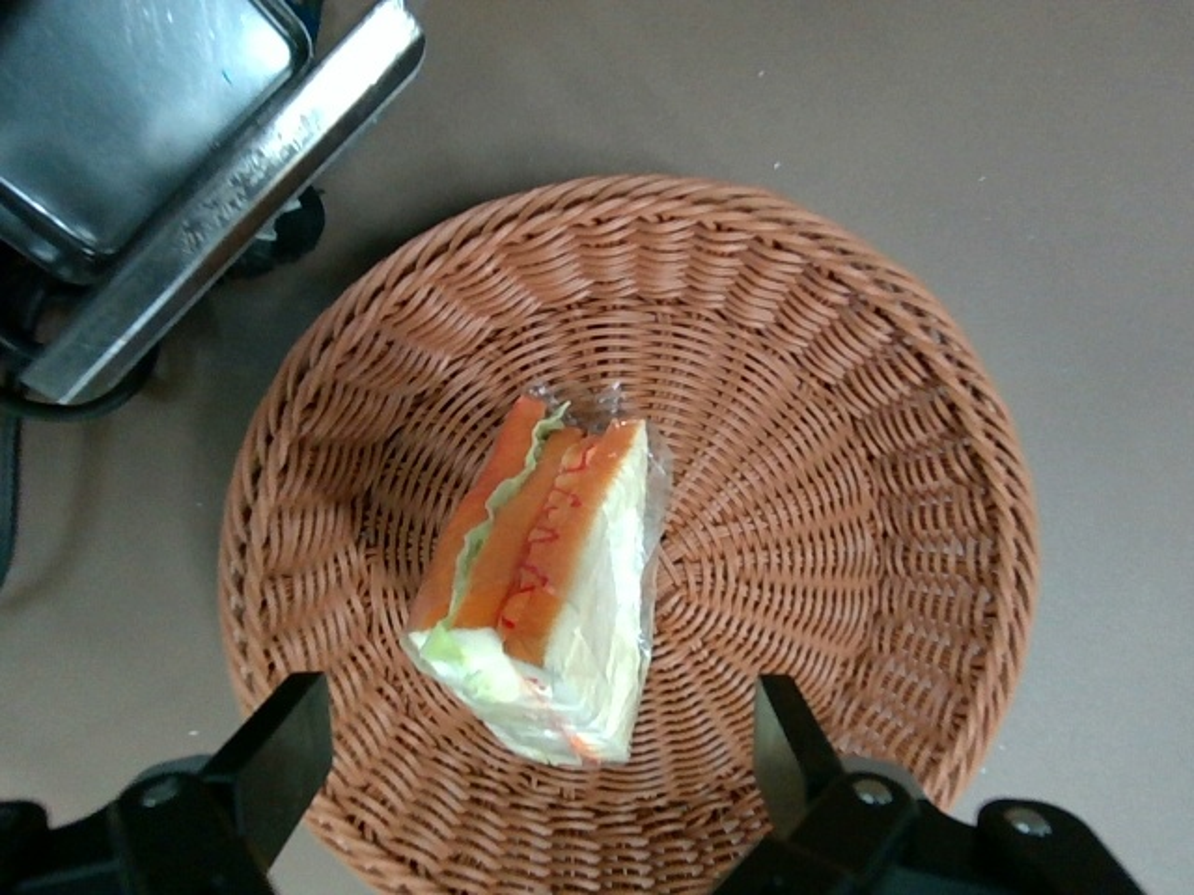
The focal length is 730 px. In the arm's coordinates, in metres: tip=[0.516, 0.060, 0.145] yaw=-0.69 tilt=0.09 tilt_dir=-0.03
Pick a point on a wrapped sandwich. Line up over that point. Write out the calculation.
Wrapped sandwich: pixel (551, 578)
Spot straight below the gripper: (548, 667)
Offset right in the image ≈ 0.002 m
Offset up in the image ≈ 0.017 m
Image right, in the arm's axes = (cos(yaw), sin(yaw)) = (cos(-0.69), sin(-0.69)) = (0.771, -0.637)
Image up, in the arm's axes = (-sin(yaw), cos(yaw)) = (0.637, 0.771)
Move = offset right × image right + offset up × image up = 0.002 × (0.771, -0.637) + 0.017 × (0.637, 0.771) = (0.012, 0.012) m
Target = tip + move = (0.516, 0.060) + (0.012, 0.012) = (0.528, 0.072) m
Distance to move = √(0.012² + 0.012²) = 0.017 m
Lined up to begin with (within 0.02 m)? 0.017 < 0.02, so yes
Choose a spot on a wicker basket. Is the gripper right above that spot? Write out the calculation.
Wicker basket: pixel (877, 467)
Spot straight below the gripper: (548, 667)
Offset right in the image ≈ 0.137 m
Offset up in the image ≈ 0.031 m
Image right, in the arm's axes = (cos(yaw), sin(yaw)) = (cos(-0.69), sin(-0.69)) = (0.771, -0.637)
Image up, in the arm's axes = (-sin(yaw), cos(yaw)) = (0.637, 0.771)
Move = offset right × image right + offset up × image up = 0.137 × (0.771, -0.637) + 0.031 × (0.637, 0.771) = (0.125, -0.063) m
Target = tip + move = (0.516, 0.060) + (0.125, -0.063) = (0.641, -0.003) m
Distance to move = √(0.125² + (-0.063)²) = 0.140 m
Lined up (within 0.02 m)? 0.140 ≥ 0.02, so no
